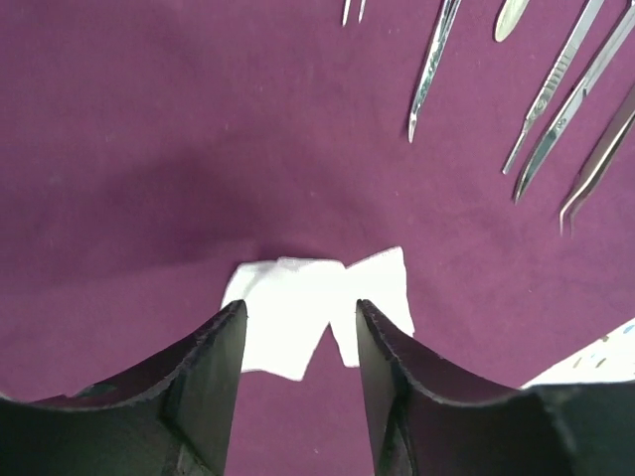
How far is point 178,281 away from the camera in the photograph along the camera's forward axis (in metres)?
0.172

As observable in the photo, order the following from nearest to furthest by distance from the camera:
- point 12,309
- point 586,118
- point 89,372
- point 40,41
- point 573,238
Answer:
point 40,41, point 12,309, point 89,372, point 586,118, point 573,238

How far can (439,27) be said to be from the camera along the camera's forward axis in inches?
6.22

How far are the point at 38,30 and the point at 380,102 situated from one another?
0.121 metres

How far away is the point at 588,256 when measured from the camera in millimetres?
273

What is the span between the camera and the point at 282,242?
181 millimetres

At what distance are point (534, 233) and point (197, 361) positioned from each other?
8.87 inches

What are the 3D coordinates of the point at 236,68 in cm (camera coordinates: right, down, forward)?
(-2.9, -6.1, 14.0)

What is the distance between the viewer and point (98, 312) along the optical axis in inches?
6.54

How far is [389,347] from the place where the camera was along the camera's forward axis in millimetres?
96

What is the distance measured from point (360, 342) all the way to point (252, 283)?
0.068 meters

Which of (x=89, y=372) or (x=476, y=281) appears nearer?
(x=89, y=372)

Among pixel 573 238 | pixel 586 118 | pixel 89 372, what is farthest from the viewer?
pixel 573 238

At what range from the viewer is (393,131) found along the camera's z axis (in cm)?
17.3

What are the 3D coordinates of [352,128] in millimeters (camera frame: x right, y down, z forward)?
(15, -47, 166)

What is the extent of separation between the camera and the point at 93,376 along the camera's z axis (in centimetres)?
17.9

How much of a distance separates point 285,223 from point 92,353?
0.105 meters

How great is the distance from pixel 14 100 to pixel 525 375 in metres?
0.374

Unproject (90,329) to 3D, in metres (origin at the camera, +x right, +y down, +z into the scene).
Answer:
(-0.099, 0.040, 0.169)

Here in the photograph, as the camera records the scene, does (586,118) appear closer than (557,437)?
No

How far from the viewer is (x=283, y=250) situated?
7.23 inches

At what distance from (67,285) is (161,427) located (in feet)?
0.385

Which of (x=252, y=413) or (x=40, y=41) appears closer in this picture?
(x=40, y=41)
